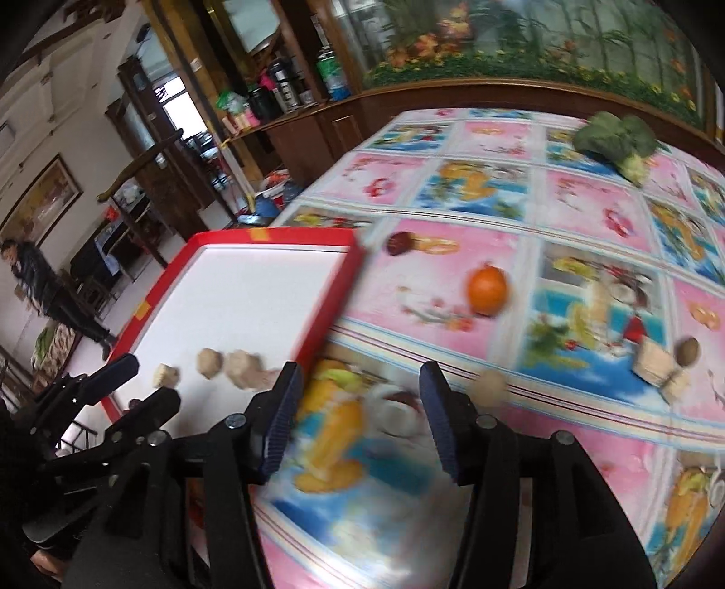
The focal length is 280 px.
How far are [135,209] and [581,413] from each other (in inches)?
159.40

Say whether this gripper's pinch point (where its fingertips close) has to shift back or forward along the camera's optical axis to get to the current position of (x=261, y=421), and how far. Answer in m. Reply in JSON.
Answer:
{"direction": "back", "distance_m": 0.055}

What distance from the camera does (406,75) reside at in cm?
98.0

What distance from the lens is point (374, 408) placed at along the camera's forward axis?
6.63 inches

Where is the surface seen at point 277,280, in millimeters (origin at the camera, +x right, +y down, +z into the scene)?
(-81, -18, 266)

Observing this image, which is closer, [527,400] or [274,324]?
[527,400]

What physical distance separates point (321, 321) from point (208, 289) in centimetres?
17.8

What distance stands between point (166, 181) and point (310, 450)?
1166mm

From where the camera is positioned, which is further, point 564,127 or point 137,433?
point 564,127

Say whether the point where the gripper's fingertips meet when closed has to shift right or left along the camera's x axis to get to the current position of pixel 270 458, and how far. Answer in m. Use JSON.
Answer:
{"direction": "left", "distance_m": 0.025}

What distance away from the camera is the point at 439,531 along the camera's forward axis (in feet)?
0.349

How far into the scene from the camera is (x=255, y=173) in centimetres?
191.4

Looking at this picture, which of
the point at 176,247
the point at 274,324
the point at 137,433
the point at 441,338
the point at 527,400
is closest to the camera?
the point at 137,433

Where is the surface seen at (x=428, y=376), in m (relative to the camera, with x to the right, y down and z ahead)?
(0.027, 0.030, 0.103)

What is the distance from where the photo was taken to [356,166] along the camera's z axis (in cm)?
39.1

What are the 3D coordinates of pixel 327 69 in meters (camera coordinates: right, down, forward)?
(-0.160, -1.139, 1.030)

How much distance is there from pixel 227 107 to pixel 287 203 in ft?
2.794

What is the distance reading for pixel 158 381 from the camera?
0.202 meters

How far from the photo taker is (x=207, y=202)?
10.461ft

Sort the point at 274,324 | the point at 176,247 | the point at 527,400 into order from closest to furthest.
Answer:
1. the point at 527,400
2. the point at 274,324
3. the point at 176,247

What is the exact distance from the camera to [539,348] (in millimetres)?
154

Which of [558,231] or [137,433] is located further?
[558,231]

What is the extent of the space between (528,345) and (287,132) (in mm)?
1627

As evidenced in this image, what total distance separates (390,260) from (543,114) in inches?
17.09

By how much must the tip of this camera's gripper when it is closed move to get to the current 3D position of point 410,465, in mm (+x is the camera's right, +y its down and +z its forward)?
(28, 59, 9)

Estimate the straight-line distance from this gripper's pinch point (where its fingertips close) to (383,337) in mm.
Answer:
74

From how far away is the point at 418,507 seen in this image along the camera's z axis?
0.119 meters
